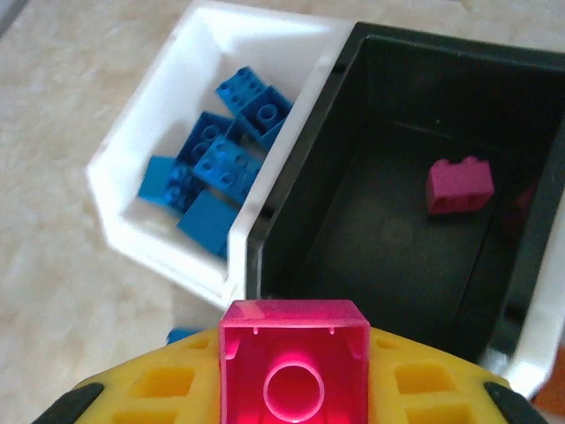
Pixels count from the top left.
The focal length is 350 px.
The actual distance between the trays at <256, 49> and the pink brick at <294, 353> is close to 23.0 centimeters.
The actual distance between point <331, 131> and point <148, 361> is close to 15.7 centimeters.
The actual distance between point <209, 92> and point <361, 340> is close to 25.2 centimeters.
The actual distance between point <78, 144> and point <4, 120> is close to 12.1 centimeters.
The camera's distance to the trays at <256, 49> is greater than its distance to the pink brick at <294, 353> by 17.7 centimeters.
